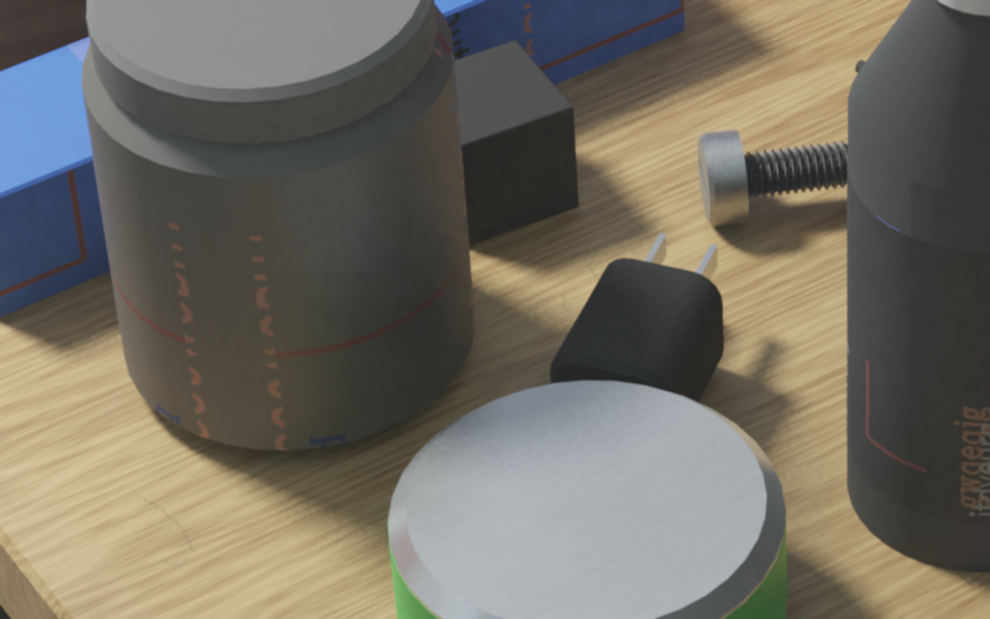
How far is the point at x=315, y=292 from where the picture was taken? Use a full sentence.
From the lens, the point at x=315, y=292 is about 871 mm away.
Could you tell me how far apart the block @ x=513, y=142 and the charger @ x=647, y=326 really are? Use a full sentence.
Measured point to point, the block @ x=513, y=142 and the charger @ x=647, y=326 are 78 mm apart.
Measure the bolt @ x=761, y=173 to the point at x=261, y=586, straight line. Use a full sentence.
The bolt @ x=761, y=173 and the point at x=261, y=586 sit about 168 mm from each other.
